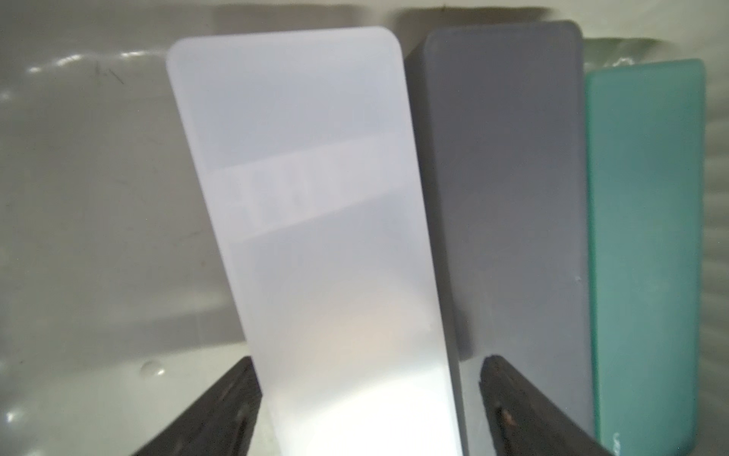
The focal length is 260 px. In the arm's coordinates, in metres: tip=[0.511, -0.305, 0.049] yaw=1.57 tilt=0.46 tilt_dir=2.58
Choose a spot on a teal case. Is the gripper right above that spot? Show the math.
Teal case: pixel (644, 100)
Going straight down, the gripper lands at: (366, 369)
Gap right in the image ≈ 0.124 m
Gap up in the image ≈ 0.099 m
Image right, in the arm's axes = (cos(yaw), sin(yaw)) = (cos(1.57), sin(1.57)) = (0.001, 1.000)
Image up, in the arm's axes = (-sin(yaw), cos(yaw)) = (-1.000, 0.001)
Move = gap right × image right + gap up × image up = 0.124 × (0.001, 1.000) + 0.099 × (-1.000, 0.001) = (-0.099, 0.124) m
New position = tip + move = (0.511, -0.305) + (-0.099, 0.124) = (0.412, -0.181) m
Distance to move = √((-0.099)² + 0.124²) = 0.159 m
Lined up (within 0.02 m)? 0.159 ≥ 0.02, so no
